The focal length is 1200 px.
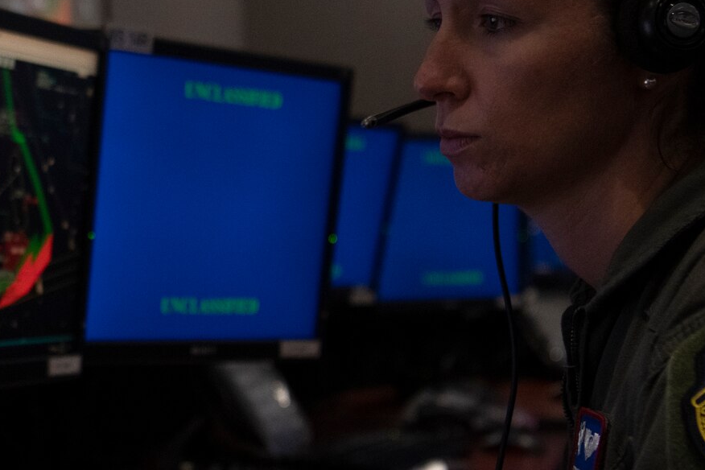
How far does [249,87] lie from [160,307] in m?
0.35

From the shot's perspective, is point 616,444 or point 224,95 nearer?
point 616,444

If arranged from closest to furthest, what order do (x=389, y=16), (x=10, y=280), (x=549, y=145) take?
1. (x=549, y=145)
2. (x=10, y=280)
3. (x=389, y=16)

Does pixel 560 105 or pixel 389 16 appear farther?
pixel 389 16

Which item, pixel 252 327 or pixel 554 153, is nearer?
pixel 554 153

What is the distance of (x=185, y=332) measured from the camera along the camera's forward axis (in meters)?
1.76

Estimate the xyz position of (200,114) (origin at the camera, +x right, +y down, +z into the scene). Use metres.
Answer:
(-0.22, -0.17, 1.74)

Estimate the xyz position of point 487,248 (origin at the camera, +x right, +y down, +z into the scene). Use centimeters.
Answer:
(35, 4, 329)

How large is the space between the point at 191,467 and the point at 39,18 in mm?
814

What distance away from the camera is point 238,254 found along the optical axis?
182 centimetres

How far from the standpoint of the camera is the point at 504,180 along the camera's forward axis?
99 cm

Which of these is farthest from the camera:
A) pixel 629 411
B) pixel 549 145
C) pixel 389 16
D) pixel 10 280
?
pixel 389 16

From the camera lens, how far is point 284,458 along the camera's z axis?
204cm

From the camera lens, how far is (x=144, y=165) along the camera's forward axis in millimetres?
1681

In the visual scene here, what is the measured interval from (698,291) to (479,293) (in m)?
2.52

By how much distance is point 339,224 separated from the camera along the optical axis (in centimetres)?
269

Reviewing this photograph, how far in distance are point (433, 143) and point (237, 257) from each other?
129 cm

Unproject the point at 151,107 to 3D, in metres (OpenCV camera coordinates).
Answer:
(-0.28, -0.18, 1.68)

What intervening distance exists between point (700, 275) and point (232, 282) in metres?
1.11

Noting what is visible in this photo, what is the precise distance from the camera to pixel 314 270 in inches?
75.6

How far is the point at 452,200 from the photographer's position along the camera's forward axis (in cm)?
313

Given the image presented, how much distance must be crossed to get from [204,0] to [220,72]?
3161 millimetres

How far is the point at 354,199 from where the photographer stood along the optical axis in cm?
268
